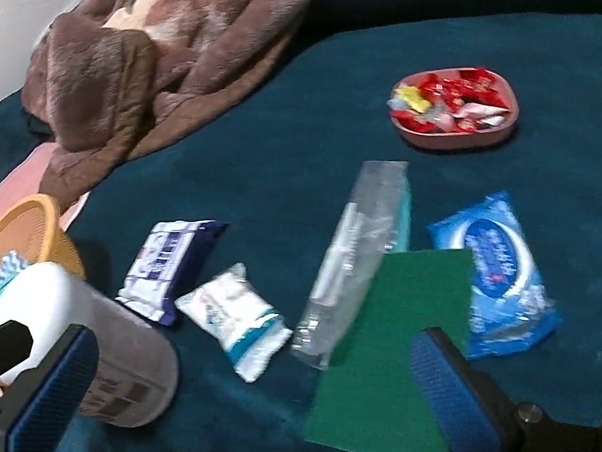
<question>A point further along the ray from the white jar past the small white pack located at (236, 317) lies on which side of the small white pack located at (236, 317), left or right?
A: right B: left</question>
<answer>A</answer>
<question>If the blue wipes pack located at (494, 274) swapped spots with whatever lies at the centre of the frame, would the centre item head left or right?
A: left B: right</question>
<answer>B</answer>
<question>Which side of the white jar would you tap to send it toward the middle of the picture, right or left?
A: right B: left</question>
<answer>B</answer>
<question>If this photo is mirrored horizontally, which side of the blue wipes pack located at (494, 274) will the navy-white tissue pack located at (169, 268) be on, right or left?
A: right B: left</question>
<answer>A</answer>
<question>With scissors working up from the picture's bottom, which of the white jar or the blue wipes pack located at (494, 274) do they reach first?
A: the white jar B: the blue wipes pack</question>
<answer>A</answer>
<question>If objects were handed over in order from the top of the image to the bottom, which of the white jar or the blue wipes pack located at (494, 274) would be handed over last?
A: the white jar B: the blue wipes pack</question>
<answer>A</answer>
